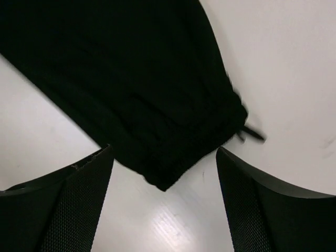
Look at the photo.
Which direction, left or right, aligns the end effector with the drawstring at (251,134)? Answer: It's right for the drawstring at (251,134).
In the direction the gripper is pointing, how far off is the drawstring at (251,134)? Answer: Roughly 10.0 centimeters.
